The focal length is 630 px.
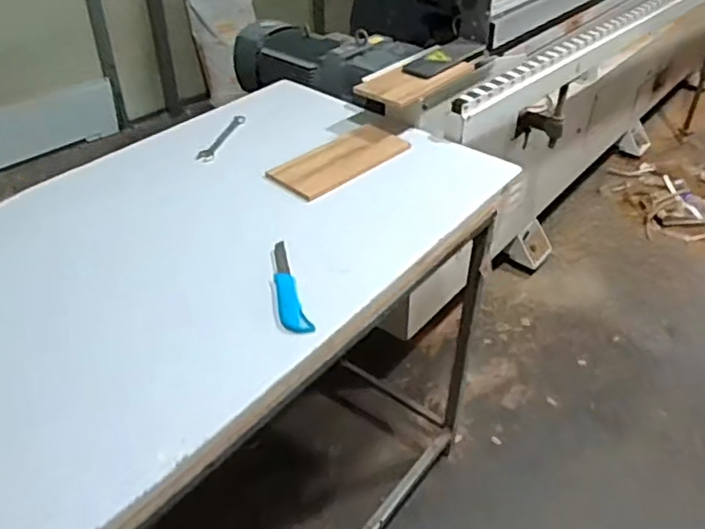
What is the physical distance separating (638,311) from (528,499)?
92.2 centimetres

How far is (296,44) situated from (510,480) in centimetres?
142.2

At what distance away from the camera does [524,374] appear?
2.11 m

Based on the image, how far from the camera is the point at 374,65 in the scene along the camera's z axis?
163.0 centimetres

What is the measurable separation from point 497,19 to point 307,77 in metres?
0.55

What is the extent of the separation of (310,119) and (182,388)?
0.70m

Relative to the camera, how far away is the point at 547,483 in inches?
72.66

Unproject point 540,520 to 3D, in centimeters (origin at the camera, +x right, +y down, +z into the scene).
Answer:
(53.3, 71.2, 178.4)

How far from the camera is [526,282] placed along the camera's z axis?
7.756 ft

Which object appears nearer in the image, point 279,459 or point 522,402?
point 279,459

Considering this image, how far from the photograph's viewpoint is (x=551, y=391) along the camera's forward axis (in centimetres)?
204.6

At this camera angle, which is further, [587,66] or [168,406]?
[587,66]

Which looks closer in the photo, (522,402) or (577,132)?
(522,402)

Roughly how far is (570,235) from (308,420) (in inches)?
57.44

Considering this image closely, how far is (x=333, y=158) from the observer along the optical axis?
4.451 feet

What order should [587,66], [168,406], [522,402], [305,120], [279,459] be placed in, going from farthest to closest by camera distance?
[587,66]
[522,402]
[279,459]
[305,120]
[168,406]

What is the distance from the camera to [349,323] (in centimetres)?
98.1

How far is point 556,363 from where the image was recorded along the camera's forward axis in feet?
7.00

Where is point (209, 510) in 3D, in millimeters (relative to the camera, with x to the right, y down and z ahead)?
(-355, 617, 1670)

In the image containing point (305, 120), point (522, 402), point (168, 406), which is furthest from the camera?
point (522, 402)

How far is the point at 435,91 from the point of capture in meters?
1.44

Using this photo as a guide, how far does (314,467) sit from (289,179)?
3.015 feet

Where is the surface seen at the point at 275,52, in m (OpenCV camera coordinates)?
(-0.224, -0.638, 1.883)
